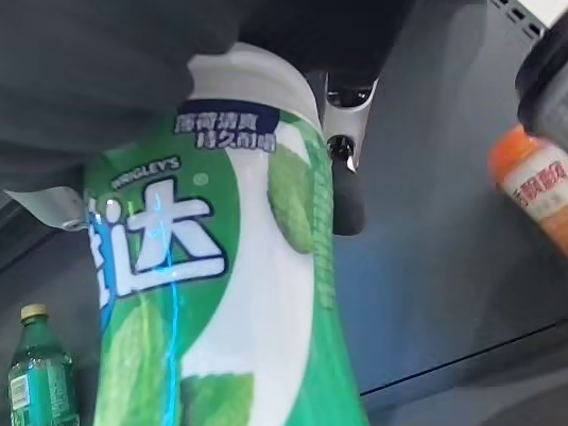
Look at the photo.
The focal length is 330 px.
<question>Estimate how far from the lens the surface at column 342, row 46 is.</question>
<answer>About 82 millimeters</answer>
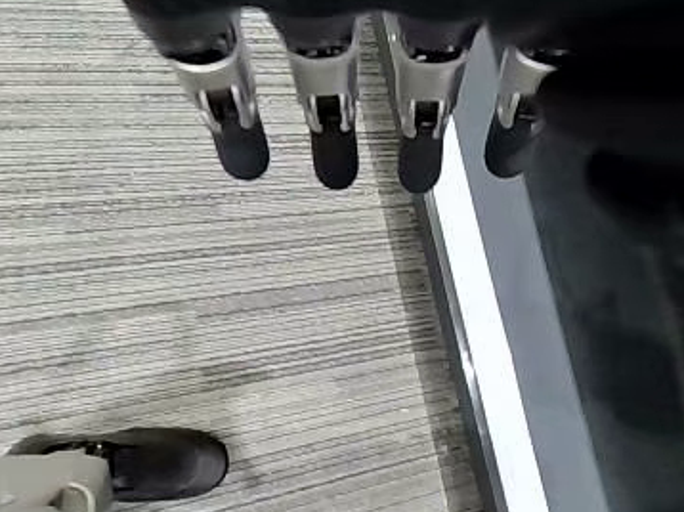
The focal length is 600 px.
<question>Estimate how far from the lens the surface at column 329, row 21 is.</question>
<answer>About 97 millimeters</answer>
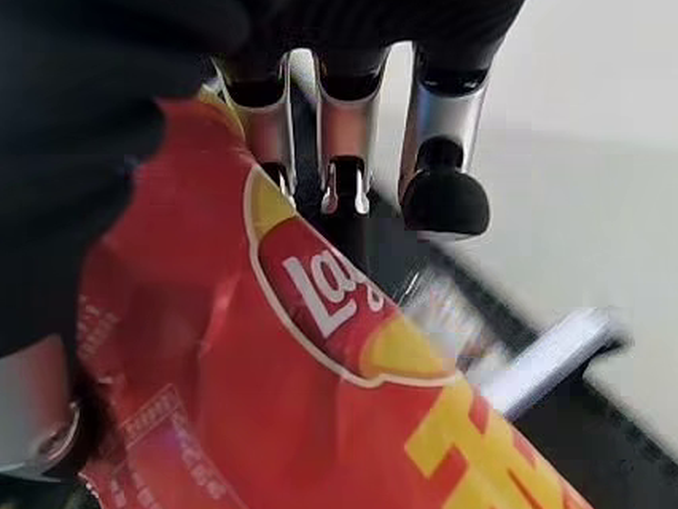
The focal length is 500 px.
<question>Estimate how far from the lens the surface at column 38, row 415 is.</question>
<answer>About 76 millimeters</answer>
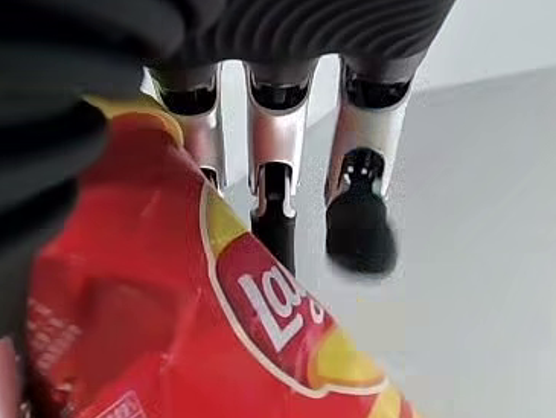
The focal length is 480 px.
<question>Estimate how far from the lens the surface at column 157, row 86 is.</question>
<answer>About 121 millimeters</answer>
